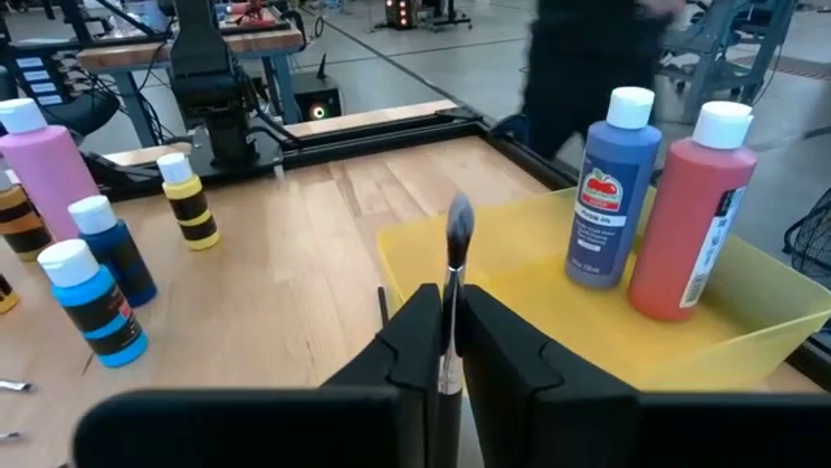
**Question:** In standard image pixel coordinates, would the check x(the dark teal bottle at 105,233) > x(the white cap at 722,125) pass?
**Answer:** no

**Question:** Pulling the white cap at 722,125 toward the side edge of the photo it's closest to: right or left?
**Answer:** right

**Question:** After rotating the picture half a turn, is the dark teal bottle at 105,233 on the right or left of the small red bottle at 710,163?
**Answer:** right

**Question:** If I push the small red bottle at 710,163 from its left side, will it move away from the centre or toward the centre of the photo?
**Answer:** away from the centre

